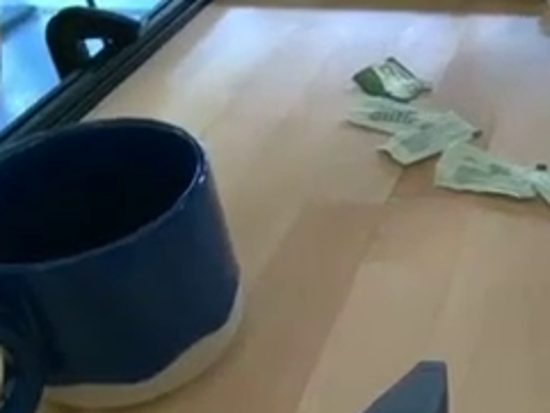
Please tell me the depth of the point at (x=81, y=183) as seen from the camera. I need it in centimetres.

about 37.1 cm

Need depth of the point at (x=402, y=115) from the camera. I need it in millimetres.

about 499 mm

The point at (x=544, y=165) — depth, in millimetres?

about 422 mm

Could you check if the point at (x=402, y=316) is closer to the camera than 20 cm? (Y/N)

N

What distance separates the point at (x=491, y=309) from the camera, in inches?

about 13.4 in

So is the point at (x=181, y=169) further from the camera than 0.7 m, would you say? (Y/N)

N

